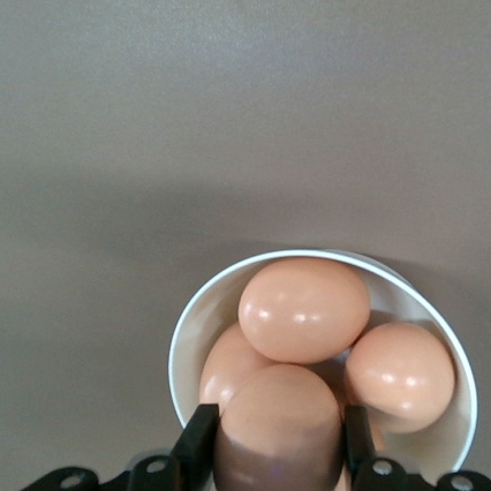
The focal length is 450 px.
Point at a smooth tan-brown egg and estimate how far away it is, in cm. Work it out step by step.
Pixel: (278, 439)
Endpoints: (214, 448), (340, 448)
Size in pixels = 340 - 214 = 126 px
Real size ~ 3.9 cm
Depth = focal length * real size / size in pixels = 450 * 3.9 / 126 = 13.9 cm
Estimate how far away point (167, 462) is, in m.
0.118
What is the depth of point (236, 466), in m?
0.128
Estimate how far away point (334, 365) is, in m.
0.188
